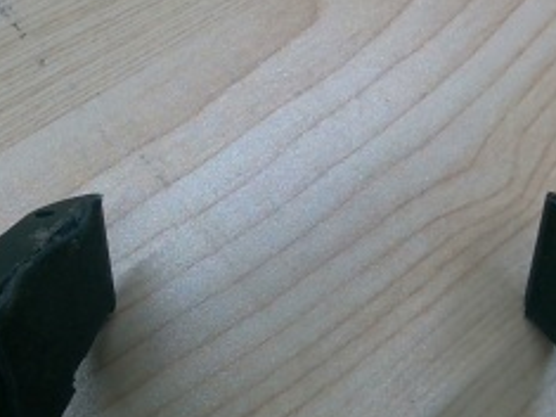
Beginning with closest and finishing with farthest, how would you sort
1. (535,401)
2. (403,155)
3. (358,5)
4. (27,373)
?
(27,373) → (535,401) → (403,155) → (358,5)

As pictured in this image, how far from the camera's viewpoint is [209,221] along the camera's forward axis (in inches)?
4.21

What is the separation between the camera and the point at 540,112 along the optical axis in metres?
0.12

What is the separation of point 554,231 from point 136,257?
0.252 feet

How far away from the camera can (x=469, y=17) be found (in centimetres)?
13.3

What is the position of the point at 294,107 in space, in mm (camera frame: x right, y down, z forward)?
(4, -23, 120)

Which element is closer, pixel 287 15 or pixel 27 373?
pixel 27 373

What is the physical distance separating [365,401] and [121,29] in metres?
0.10

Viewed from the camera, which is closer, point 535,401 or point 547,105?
point 535,401

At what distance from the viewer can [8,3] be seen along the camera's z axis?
0.14 m

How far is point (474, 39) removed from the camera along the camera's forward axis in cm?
13.0

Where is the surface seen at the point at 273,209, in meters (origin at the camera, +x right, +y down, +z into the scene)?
(-0.001, 0.000, 0.108)

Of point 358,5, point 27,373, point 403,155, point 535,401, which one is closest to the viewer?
point 27,373

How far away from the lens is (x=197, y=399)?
0.298ft

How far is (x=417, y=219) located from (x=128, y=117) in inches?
2.69

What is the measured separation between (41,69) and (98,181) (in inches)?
1.40

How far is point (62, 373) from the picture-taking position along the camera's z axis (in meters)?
0.07

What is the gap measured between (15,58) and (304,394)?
104 millimetres

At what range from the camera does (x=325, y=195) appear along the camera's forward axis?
0.11 m

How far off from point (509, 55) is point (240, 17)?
0.223ft

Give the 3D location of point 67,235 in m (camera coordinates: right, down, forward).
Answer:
(-0.031, 0.004, 0.075)

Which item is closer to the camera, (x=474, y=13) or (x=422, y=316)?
(x=422, y=316)

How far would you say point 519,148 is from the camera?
0.12 metres
